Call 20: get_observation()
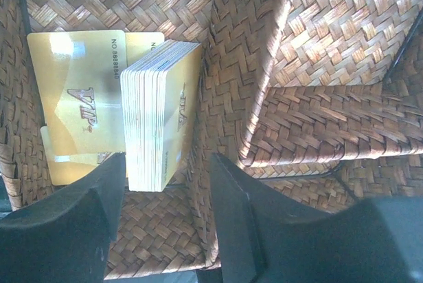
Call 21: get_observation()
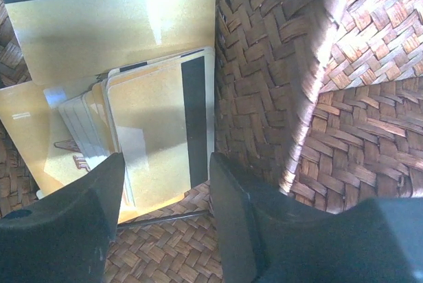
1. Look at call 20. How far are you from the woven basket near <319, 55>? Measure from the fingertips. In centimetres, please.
14.6 cm
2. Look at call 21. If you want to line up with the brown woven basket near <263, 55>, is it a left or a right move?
right
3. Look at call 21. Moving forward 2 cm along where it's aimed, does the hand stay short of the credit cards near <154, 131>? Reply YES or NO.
NO
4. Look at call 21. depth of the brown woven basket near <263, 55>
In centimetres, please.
10.1 cm
